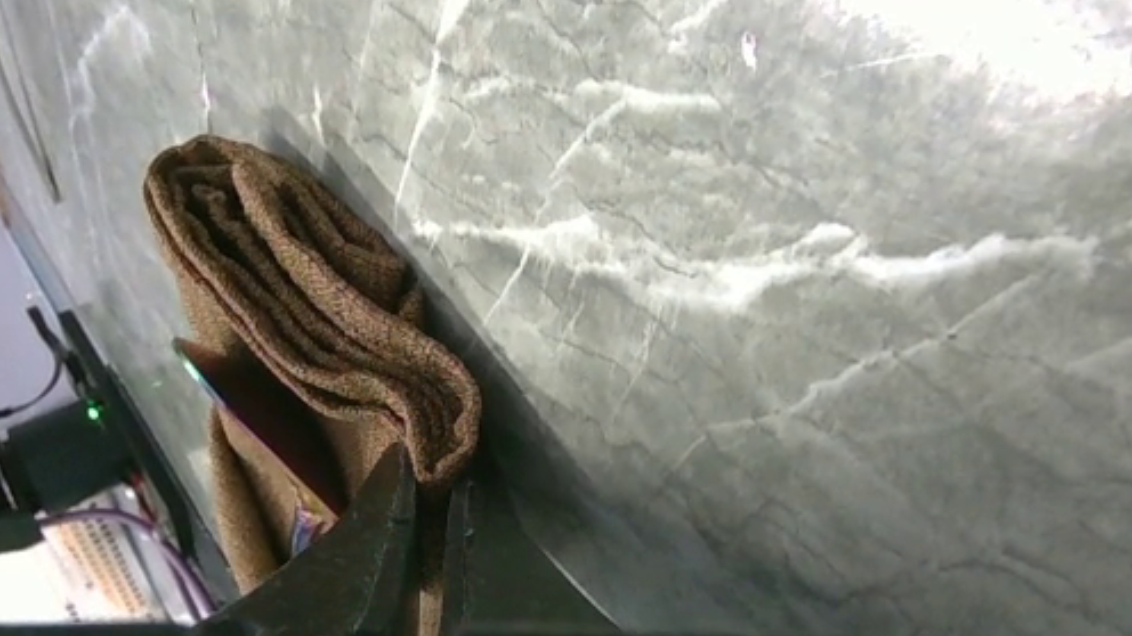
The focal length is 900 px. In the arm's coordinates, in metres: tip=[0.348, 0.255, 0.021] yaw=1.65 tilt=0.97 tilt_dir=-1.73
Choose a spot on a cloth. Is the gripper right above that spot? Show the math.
Cloth: at (295, 290)
Where the gripper would land: (473, 449)
Offset right in the picture ≈ -0.031 m
Offset up in the picture ≈ 0.021 m
Picture right, in the arm's axes = (cos(yaw), sin(yaw)) = (cos(1.65), sin(1.65)) = (-0.079, 0.997)
Picture up, in the arm's axes = (-sin(yaw), cos(yaw)) = (-0.997, -0.079)
Move = offset right × picture right + offset up × picture up = -0.031 × (-0.079, 0.997) + 0.021 × (-0.997, -0.079) = (-0.018, -0.033) m
Target = tip + move = (0.348, 0.255) + (-0.018, -0.033) = (0.330, 0.222) m
Length of the move = √((-0.018)² + (-0.033)²) = 0.038 m
Lined up (within 0.02 m)? 0.038 ≥ 0.02, so no
